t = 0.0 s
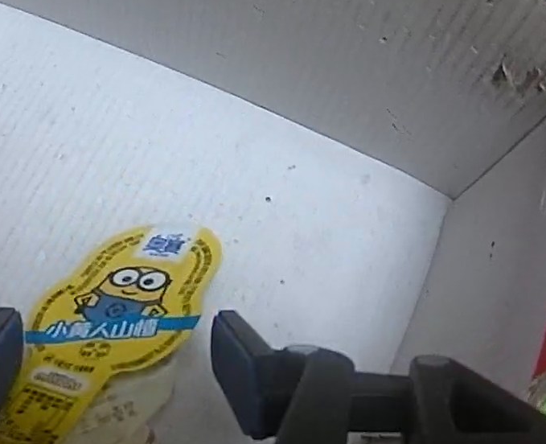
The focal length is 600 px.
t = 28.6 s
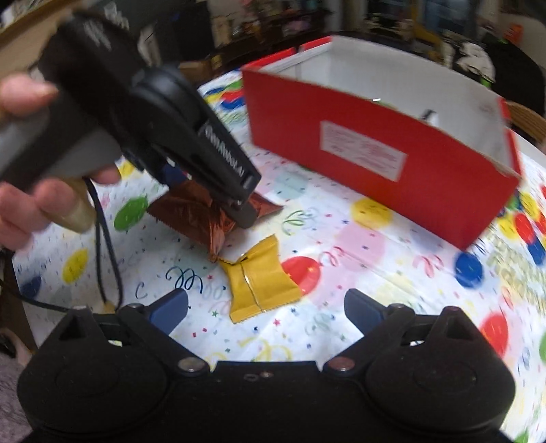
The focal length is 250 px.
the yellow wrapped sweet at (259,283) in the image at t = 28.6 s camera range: 189 millimeters.
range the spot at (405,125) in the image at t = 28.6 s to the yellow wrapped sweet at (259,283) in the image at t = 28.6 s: 164 millimeters.
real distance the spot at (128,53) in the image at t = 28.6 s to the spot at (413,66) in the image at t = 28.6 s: 367 millimeters.
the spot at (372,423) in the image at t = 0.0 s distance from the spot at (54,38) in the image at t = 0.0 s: 205 millimeters.
